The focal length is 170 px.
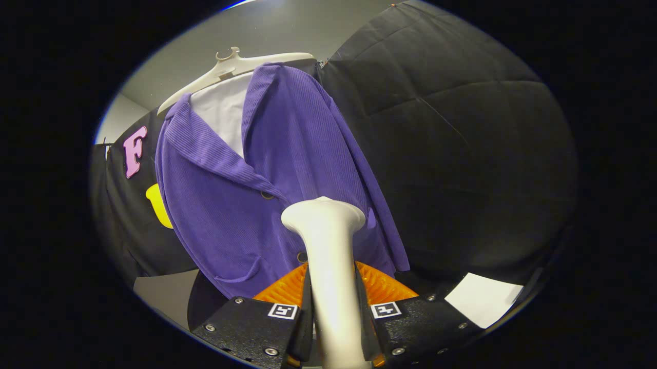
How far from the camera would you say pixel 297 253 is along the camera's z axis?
0.241 m

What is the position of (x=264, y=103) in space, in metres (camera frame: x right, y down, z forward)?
(-0.107, -0.158, 0.213)

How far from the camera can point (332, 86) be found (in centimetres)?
91.8

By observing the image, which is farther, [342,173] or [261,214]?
[342,173]

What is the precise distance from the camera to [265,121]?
221 millimetres

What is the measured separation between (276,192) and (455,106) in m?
0.576

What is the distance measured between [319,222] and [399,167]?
64.2 centimetres

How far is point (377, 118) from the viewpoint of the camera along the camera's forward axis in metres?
0.696

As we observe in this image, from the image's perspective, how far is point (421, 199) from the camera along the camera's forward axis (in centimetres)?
63.2

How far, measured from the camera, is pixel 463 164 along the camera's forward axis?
422mm

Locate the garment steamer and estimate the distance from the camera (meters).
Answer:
(328, 266), 0.111 meters

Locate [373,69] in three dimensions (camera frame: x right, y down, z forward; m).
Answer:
(0.194, -0.658, 0.570)

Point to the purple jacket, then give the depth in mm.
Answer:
(267, 195), 226 mm

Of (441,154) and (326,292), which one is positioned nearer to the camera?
(326,292)

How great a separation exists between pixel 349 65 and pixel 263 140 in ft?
2.936

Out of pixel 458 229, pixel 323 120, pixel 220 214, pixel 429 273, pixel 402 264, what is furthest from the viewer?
pixel 429 273

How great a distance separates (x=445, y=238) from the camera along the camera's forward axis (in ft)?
1.854

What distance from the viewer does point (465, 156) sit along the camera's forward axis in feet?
1.333

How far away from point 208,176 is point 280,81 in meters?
0.211
